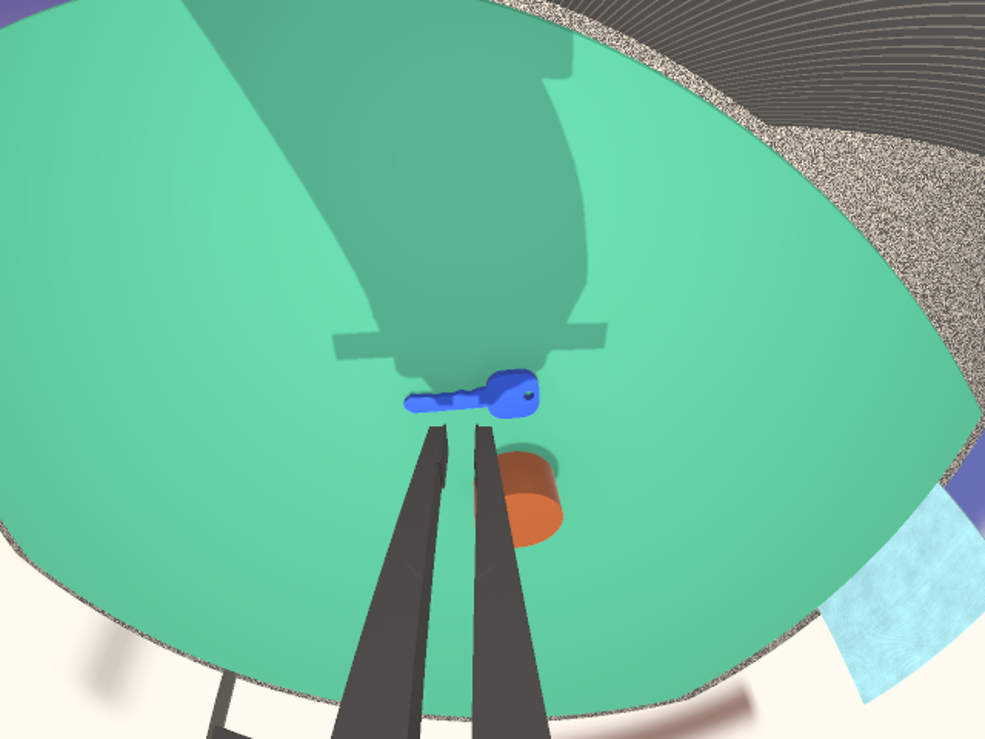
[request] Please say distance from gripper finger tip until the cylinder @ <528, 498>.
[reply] About 3.9 centimeters
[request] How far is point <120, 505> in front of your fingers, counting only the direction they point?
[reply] About 1.0 centimeters
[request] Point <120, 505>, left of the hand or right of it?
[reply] Left
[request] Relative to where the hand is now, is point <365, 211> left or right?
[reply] Left
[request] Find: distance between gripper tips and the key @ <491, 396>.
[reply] About 2.3 centimeters
